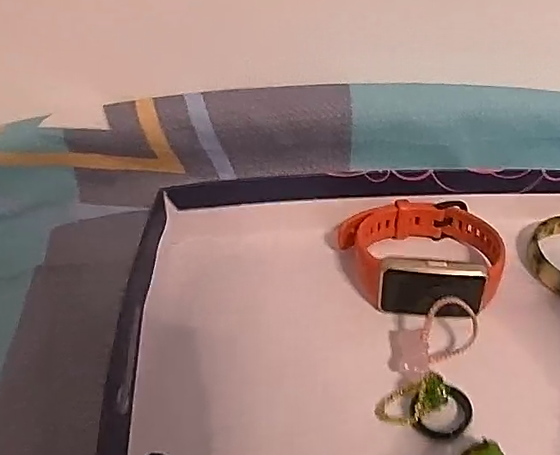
How far is the white-lined tray near (133, 302) from me, looking through this camera, in inches? Roughly is fine. 8
So how far is the white-lined tray near (133, 302) from point (483, 187), in inches? Roughly is fine. 7
For this image, is the camera closer to point (210, 424) or not, when compared with point (215, 115)? Yes or no? Yes
Distance from camera to point (434, 390): does it exceed 4.2 in? Yes or no? Yes
I want to know how far point (316, 74) is from the camera. Use inches. Roughly is fine. 12
Of the two, point (483, 187) and point (21, 232), which is closest to the camera? point (483, 187)
please estimate depth for point (326, 383)
Use inches. Roughly is fine. 7
